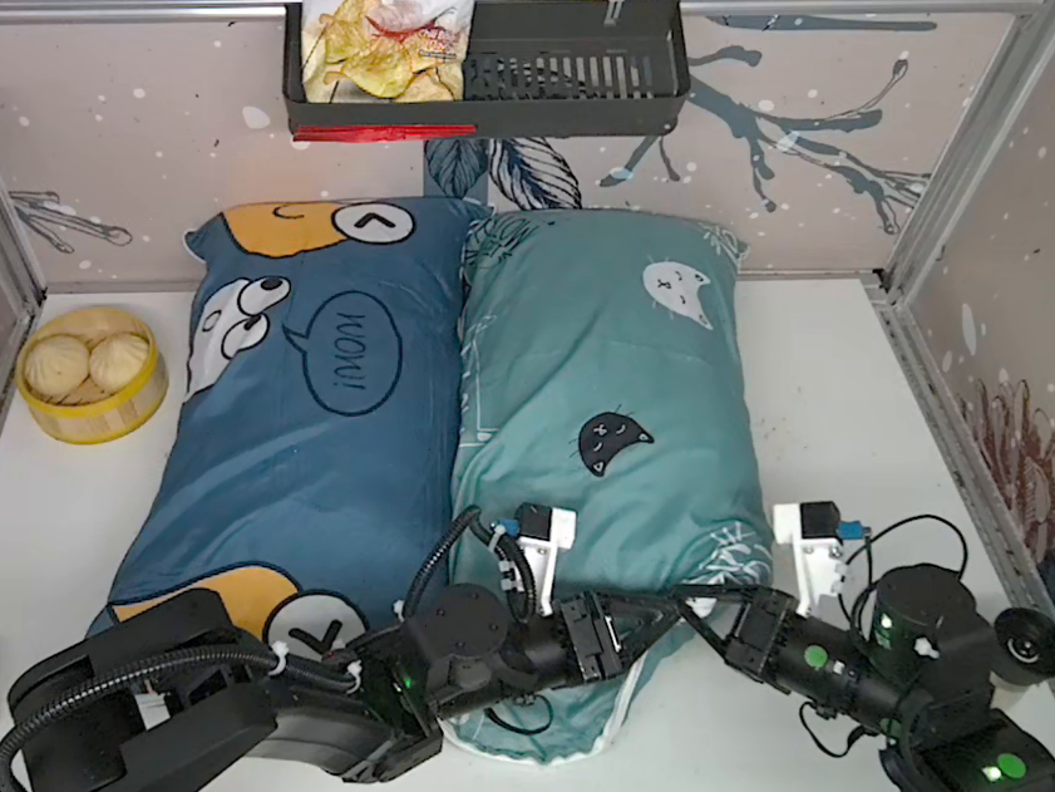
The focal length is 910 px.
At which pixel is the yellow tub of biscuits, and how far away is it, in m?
(88, 375), 1.086 m
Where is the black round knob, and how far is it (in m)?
(1024, 645), 0.789 m
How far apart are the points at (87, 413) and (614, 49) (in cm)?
71.6
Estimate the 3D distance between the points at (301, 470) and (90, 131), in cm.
51.8
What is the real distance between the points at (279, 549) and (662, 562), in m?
0.35
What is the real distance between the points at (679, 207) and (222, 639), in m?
0.90
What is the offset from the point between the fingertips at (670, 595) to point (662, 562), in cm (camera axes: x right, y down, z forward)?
0.6, -1.7, 4.6
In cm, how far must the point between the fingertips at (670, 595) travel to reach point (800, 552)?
11.0
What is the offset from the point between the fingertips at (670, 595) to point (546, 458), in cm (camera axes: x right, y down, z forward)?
-8.6, -10.0, 12.3
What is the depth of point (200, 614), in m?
0.51
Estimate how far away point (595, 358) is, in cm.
92.4
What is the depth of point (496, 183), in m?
1.18
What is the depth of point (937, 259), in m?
1.20
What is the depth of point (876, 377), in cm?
114.6
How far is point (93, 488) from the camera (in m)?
1.05
